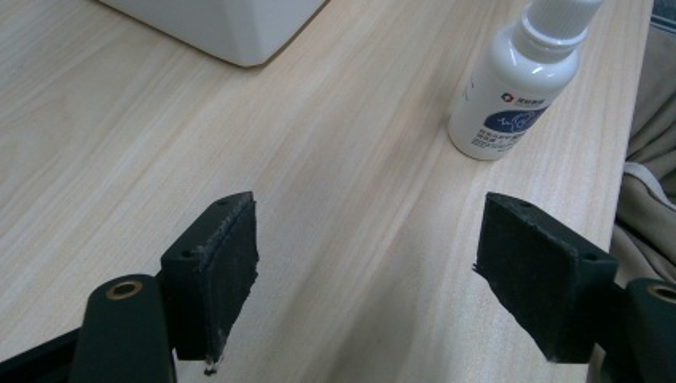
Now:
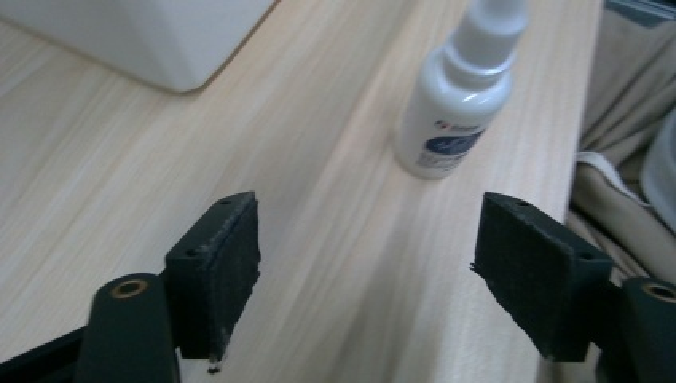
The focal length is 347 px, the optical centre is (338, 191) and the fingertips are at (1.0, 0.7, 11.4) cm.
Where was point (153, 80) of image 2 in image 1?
[220, 54]
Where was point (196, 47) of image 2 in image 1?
[268, 21]
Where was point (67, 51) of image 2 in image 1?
[140, 25]
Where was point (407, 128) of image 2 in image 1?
[466, 106]
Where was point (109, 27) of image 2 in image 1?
out of view
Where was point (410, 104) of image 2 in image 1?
[472, 82]
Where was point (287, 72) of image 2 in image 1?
[344, 56]
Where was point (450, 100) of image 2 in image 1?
[520, 71]
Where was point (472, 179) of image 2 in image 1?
[524, 164]
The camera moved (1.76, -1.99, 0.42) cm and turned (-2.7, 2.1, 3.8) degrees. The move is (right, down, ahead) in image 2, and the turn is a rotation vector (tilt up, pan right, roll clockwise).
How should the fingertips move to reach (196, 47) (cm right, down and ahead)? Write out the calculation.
Match in image 1: (268, 21)
Lens distortion: small
Without the rotation = (268, 21) rotated by (2.7, -2.1, -3.8) degrees = (241, 4)
Disparity in x = 241 − 196 = 45 px
Pixels from centre = 241 − 338 = -97 px
Depth = (focal length × move right − pixels from centre × move ahead) / disparity = (347 × 1.76 − (-97) × 0.42) / 45 = (610.72 − (-40.74)) / 45 = 651.46 / 45 = 14.5 cm
Right of the camera = (x − centre x) × depth / focal length = (196 − 338) × 14.5 / 347 = -5.9 cm
Down from the camera = (y − centre y) × depth / focal length = (47 − 191) × 14.5 / 347 = -6.0 cm
From the fingertips = (right, down, depth) − fingertips = (-5.9, -6.0, 14.5) − (1.0, 0.7, 11.4) = (-6.9, -6.7, 3.1) cm
Between the fingers? no
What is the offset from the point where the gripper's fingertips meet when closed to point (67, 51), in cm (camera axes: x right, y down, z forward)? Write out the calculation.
Match in image 1: (140, 25)
Lens distortion: small
Without the rotation = (140, 25) rotated by (2.7, -2.1, -3.8) degrees = (106, 15)
Disparity in x = 106 − 67 = 39 px
Pixels from centre = 106 − 338 = -232 px
Depth = (focal length × move right − pixels from centre × move ahead) / disparity = (347 × 1.76 − (-232) × 0.42) / 39 = (610.72 − (-97.44)) / 39 = 708.16 / 39 = 18.2 cm
Right of the camera = (x − centre x) × depth / focal length = (67 − 338) × 18.2 / 347 = -14.2 cm
Down from the camera = (y − centre y) × depth / focal length = (51 − 191) × 18.2 / 347 = -7.3 cm
From the fingertips = (right, down, depth) − fingertips = (-14.2, -7.3, 18.2) − (1.0, 0.7, 11.4) = (-15.2, -8.0, 6.8) cm
Between the fingers? no
